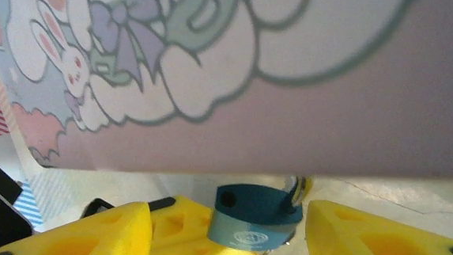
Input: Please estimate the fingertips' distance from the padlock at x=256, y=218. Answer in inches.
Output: Approximately 0.3 in.
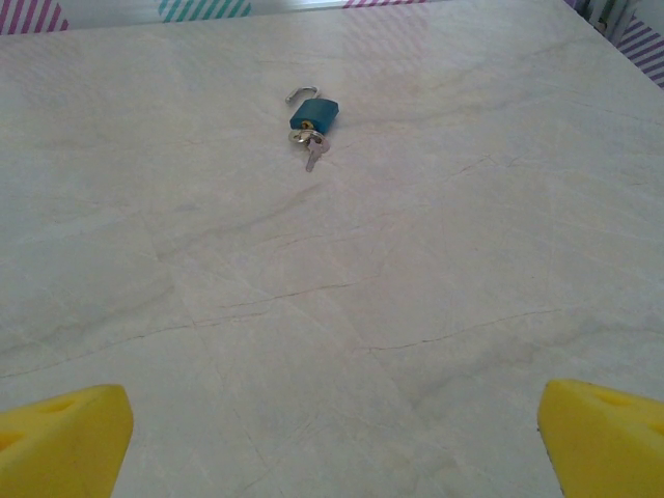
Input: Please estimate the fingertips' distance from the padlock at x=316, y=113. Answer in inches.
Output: Approximately 8.2 in.
